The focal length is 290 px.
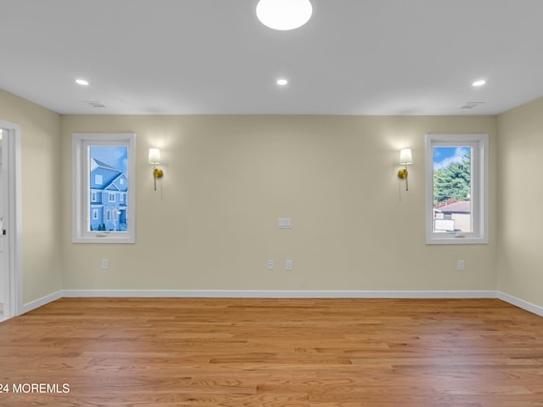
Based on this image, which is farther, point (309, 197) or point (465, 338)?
point (309, 197)

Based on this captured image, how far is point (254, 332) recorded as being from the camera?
2.90 metres

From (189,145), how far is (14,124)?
188 centimetres

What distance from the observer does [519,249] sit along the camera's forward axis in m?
3.59

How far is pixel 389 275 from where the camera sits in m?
3.95

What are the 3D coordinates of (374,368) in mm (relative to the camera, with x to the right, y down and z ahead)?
(792, 1266, 2224)

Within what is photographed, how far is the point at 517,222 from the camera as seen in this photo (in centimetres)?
361

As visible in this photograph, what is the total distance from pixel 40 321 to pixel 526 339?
16.1 ft

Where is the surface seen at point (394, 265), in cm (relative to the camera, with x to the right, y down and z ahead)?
(168, 85, 395)

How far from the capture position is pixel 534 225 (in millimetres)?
3365

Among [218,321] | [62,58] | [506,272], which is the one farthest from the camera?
[506,272]

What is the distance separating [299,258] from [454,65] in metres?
2.75

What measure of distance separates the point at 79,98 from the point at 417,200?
4404 mm

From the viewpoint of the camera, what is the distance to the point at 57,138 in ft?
13.3

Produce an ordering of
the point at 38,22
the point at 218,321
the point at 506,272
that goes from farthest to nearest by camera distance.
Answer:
the point at 506,272 > the point at 218,321 > the point at 38,22

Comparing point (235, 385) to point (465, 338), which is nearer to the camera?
point (235, 385)

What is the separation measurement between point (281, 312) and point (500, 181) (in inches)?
134

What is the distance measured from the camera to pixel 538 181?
331cm

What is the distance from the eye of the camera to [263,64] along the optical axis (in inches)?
102

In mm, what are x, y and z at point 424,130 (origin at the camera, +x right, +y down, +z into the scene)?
(2095, -1006, 3957)

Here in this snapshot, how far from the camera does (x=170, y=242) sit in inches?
159

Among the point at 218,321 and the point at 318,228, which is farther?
the point at 318,228

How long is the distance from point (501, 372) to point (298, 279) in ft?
7.54
